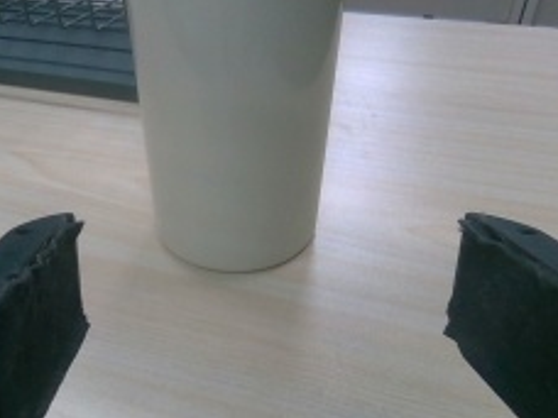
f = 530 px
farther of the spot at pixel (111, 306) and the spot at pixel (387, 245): The spot at pixel (387, 245).
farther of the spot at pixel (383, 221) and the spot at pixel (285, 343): The spot at pixel (383, 221).
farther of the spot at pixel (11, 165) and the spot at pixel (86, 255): The spot at pixel (11, 165).
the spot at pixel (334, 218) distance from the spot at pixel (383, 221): 2.3cm.
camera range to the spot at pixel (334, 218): 26.5cm.
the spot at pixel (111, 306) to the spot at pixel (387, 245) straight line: 12.6cm.
